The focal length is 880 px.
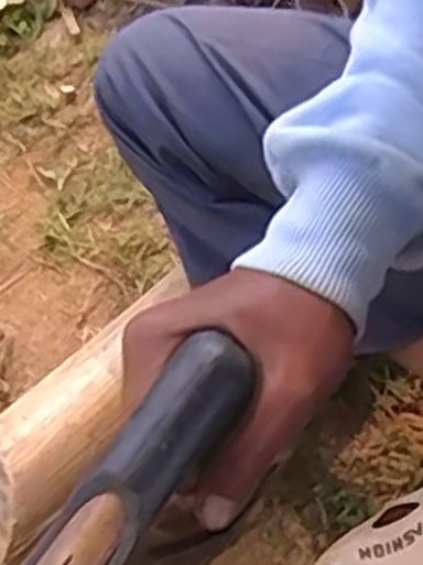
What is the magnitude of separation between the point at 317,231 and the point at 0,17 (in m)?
0.75

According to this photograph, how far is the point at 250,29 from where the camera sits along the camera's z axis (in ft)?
1.77

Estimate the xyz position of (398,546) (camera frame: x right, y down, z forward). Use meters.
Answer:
(0.125, 0.176, 0.592)

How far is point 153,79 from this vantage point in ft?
1.79

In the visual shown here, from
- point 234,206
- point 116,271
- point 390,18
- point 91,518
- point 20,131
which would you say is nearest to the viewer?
point 91,518

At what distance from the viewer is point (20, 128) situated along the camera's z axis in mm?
927

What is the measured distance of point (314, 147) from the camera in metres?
0.37

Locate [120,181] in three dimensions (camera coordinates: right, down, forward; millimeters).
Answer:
(-90, -100, 873)

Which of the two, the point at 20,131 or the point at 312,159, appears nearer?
the point at 312,159

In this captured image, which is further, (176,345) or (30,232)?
(30,232)

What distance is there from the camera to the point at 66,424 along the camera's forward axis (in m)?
0.55

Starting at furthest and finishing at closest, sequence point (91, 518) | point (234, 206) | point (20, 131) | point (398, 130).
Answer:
1. point (20, 131)
2. point (234, 206)
3. point (398, 130)
4. point (91, 518)

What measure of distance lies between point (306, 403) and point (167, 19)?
1.014ft

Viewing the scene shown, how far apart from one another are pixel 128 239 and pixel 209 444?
0.52 metres

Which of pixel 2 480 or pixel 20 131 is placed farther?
pixel 20 131

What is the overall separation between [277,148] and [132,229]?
465mm

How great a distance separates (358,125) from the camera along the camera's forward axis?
363mm

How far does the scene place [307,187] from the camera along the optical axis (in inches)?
14.40

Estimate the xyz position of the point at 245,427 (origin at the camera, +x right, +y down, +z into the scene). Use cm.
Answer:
(1.2, 5.3, 32.4)

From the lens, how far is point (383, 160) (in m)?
0.35

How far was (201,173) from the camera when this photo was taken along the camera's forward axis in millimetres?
536

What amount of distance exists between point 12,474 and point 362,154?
29.9cm

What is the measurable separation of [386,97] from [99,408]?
28.2 centimetres
